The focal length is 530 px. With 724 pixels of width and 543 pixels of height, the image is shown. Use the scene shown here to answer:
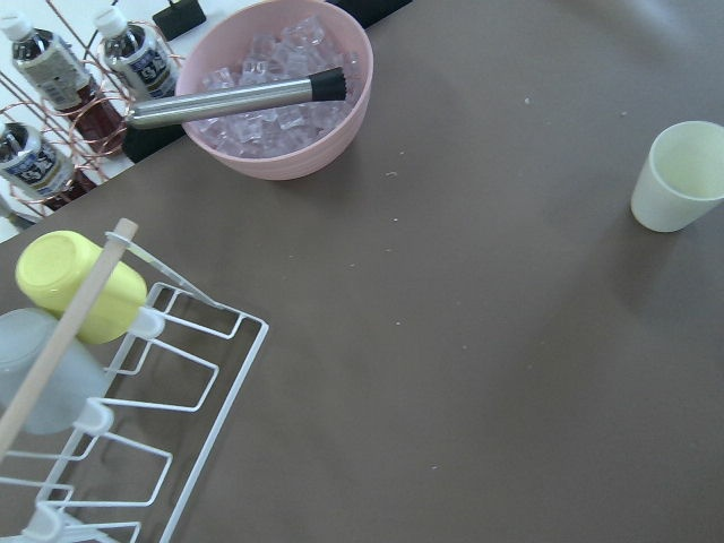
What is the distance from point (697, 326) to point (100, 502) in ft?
1.806

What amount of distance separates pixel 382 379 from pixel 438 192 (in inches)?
8.08

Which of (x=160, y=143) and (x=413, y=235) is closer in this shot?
(x=413, y=235)

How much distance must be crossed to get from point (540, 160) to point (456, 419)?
0.951 feet

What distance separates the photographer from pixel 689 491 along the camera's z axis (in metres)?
0.434

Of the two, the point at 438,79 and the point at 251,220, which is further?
the point at 438,79

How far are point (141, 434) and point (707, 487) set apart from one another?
48.5cm

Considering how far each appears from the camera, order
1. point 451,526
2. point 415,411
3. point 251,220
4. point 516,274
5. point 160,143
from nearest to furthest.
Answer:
point 451,526 → point 415,411 → point 516,274 → point 251,220 → point 160,143

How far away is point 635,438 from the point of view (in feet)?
1.484

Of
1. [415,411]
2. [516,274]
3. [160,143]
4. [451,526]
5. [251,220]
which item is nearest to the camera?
[451,526]

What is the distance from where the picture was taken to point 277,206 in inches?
21.83

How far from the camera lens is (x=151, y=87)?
59.0cm

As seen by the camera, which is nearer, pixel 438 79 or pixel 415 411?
pixel 415 411

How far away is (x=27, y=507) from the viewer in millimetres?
438

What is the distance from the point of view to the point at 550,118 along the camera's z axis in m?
0.584

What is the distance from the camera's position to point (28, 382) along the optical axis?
1.034 ft

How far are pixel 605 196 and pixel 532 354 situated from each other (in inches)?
7.54

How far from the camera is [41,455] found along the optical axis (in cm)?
45.0

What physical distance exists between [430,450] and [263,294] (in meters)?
0.214

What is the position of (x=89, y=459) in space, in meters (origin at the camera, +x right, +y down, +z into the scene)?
(-0.236, 0.161, 0.455)

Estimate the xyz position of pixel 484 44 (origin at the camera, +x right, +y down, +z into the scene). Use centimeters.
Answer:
(14.6, -27.5, 62.9)

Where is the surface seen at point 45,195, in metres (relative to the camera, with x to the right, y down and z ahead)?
(-0.344, -0.086, 0.570)

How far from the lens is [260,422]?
0.468 metres
